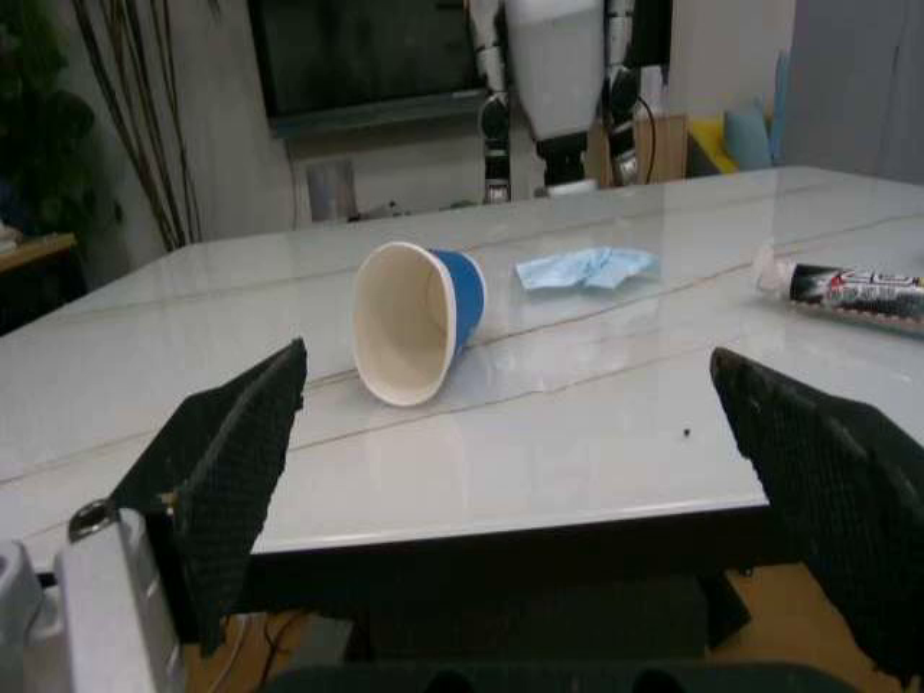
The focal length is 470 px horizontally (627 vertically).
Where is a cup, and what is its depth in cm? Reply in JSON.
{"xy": [419, 309], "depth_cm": 35.5}
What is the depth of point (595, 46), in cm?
95.8
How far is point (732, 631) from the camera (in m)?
1.046
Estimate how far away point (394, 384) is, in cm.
35.7
